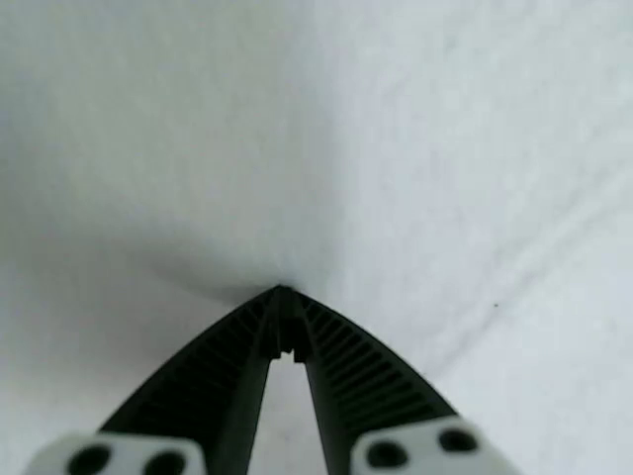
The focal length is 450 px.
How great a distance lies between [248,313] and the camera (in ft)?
0.386

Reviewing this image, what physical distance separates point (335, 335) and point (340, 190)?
1.76 inches

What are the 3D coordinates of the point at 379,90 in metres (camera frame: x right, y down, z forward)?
(0.020, -0.038, 0.121)

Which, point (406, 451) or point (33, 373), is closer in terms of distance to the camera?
point (406, 451)

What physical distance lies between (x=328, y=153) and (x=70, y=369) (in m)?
0.115

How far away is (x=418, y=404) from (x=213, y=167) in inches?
3.18

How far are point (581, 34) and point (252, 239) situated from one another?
106 millimetres

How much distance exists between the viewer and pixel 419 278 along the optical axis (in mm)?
148

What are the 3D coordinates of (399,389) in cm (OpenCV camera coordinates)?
(1.9, 3.2, 9.1)

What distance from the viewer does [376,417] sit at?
8.5 centimetres

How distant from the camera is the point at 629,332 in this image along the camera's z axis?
16.5cm

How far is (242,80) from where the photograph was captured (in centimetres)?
11.7

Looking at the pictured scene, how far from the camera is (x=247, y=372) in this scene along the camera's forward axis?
0.096 m

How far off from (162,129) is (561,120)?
0.368ft

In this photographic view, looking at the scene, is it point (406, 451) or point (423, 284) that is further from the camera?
point (423, 284)

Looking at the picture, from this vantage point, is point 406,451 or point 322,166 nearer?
point 406,451

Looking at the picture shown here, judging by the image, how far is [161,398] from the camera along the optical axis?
3.47 inches

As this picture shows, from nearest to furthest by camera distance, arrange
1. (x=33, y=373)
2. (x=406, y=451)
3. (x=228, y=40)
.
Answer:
(x=406, y=451) < (x=228, y=40) < (x=33, y=373)

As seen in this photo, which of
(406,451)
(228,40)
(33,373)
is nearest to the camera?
(406,451)

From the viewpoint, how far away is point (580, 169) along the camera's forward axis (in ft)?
0.448

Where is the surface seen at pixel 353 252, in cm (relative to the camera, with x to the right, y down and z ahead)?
(1.5, 0.7, 14.2)

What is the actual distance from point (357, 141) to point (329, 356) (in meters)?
0.060

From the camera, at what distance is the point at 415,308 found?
153mm
